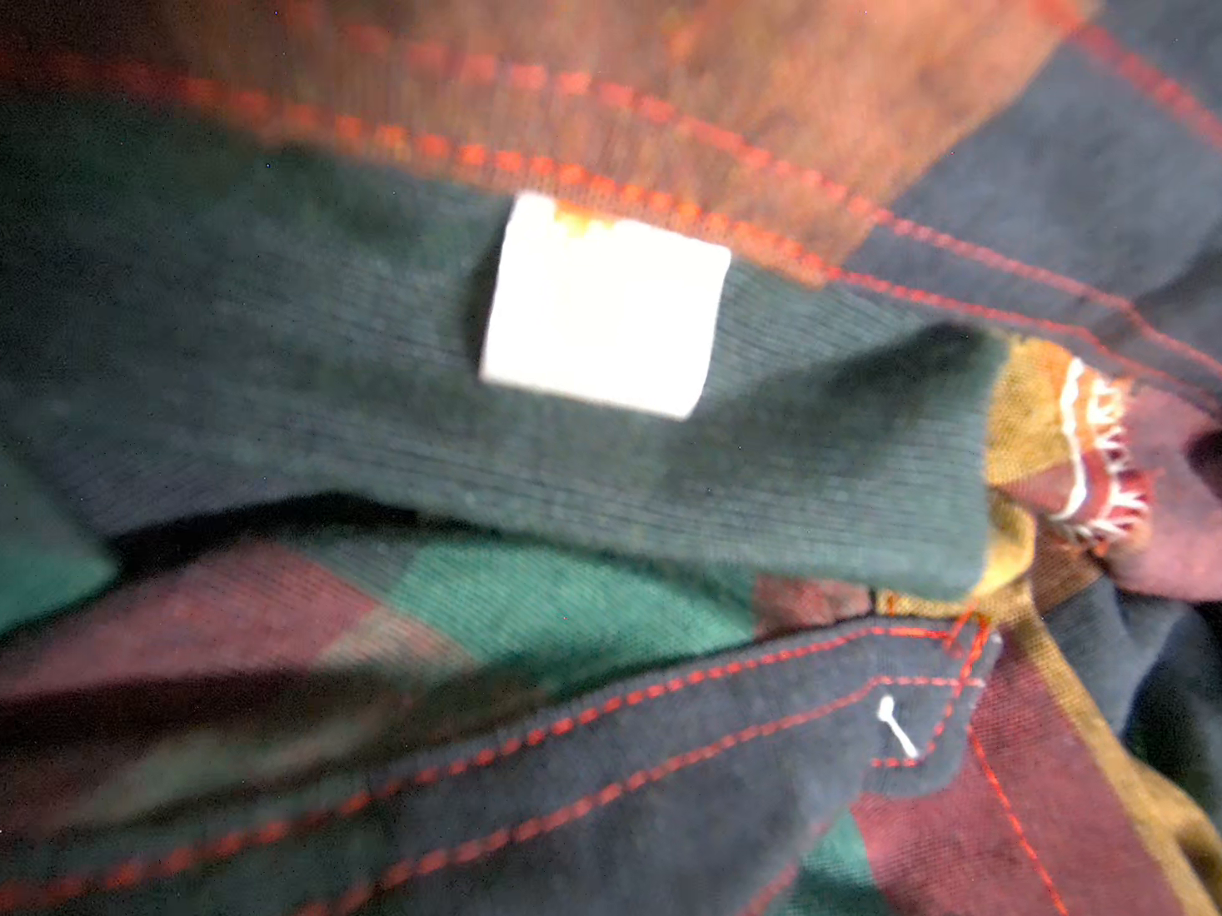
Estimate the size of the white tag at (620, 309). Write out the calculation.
Actual size ~ 2.4 cm
Edge pixels: (496, 284), (714, 328)
Size in the image = sqrt((714 - 496)**2 + (328 - 284)**2) = 222 px
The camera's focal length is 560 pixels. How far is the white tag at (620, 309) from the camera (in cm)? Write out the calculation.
Depth = focal length * actual size / size in the image = 560 * 2.4 / 222 = 6.1 cm
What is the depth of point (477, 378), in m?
0.061
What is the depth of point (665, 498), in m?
0.063
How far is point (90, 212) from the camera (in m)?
0.049
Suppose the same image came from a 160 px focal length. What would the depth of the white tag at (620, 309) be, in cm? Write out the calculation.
Depth = focal length * actual size / size in the image = 160 * 2.4 / 222 = 1.7 cm
